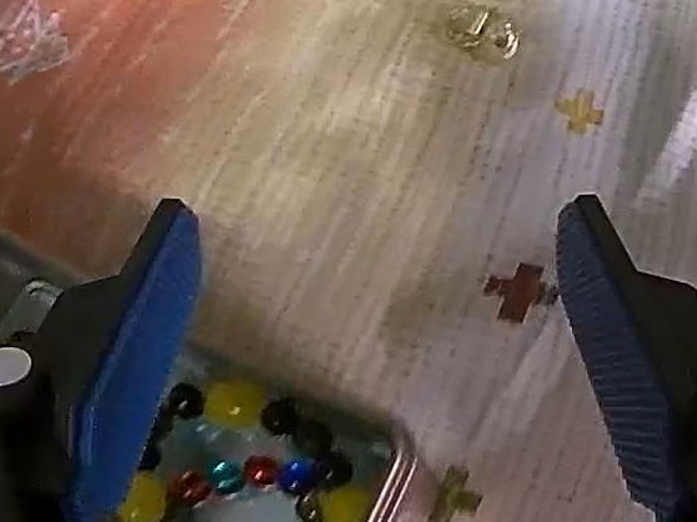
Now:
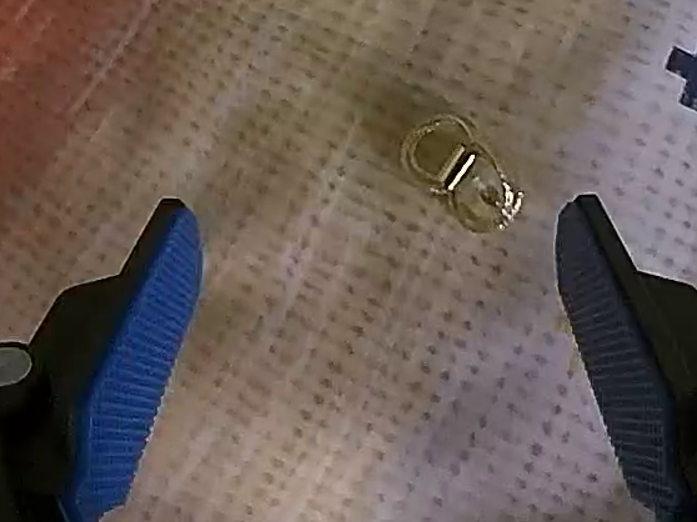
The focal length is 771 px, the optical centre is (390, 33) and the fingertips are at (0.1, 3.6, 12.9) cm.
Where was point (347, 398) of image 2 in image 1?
[430, 172]
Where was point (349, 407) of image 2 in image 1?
[432, 178]
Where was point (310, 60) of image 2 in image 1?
out of view
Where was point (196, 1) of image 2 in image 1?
out of view
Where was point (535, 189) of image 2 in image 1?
[525, 37]
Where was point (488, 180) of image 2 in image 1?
[498, 34]
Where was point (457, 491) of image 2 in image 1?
[510, 219]
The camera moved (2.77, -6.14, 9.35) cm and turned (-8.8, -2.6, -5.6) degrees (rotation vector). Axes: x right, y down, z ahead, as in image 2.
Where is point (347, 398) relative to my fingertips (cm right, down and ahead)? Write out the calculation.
Match in image 1: (430, 172)
Lens distortion: too large to triangulate
Depth ≈ 13.3 cm
Right of the camera ≈ -0.8 cm
Down from the camera ≈ 6.9 cm
Offset = (right, down, depth) - fingertips = (-0.8, 6.9, 13.3) - (0.1, 3.6, 12.9) = (-0.9, 3.3, 0.4) cm
Between the fingers? no
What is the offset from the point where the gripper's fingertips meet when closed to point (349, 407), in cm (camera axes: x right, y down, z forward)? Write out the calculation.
Match in image 1: (432, 178)
Lens distortion: too large to triangulate
Depth ≈ 13.3 cm
Right of the camera ≈ -0.8 cm
Down from the camera ≈ 7.1 cm
Offset = (right, down, depth) - fingertips = (-0.8, 7.1, 13.3) - (0.1, 3.6, 12.9) = (-0.9, 3.5, 0.4) cm
Between the fingers? no
